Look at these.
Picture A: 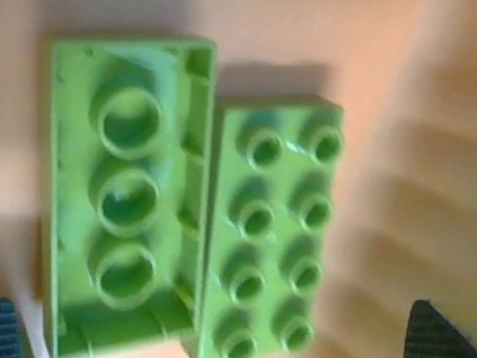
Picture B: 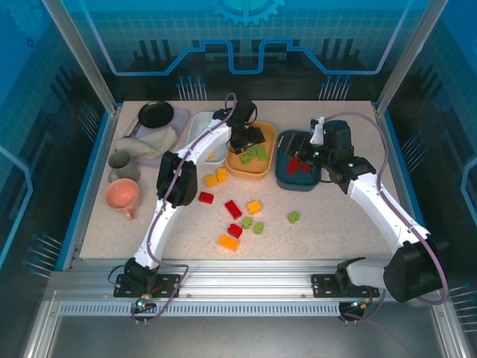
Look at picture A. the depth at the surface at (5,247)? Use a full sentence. The surface at (5,247) has a depth from the camera of 0.124 meters.
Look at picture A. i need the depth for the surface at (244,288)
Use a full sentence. The surface at (244,288) lies at roughly 0.145 meters from the camera.
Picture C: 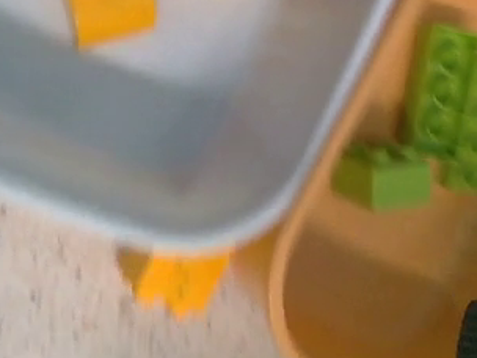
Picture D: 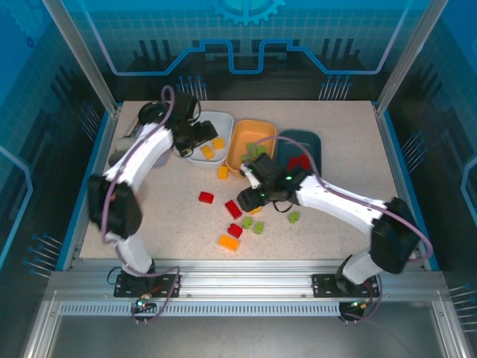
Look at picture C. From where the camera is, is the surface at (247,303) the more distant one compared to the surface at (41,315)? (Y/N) Y
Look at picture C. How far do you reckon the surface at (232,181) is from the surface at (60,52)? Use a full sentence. The surface at (232,181) and the surface at (60,52) sit about 0.085 meters from each other.
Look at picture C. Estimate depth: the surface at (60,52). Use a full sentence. From where the picture was taken, the surface at (60,52) is about 0.233 meters away.
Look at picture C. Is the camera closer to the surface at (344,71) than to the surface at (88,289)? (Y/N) Y
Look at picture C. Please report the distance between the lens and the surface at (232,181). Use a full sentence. The range from the camera to the surface at (232,181) is 0.239 meters.
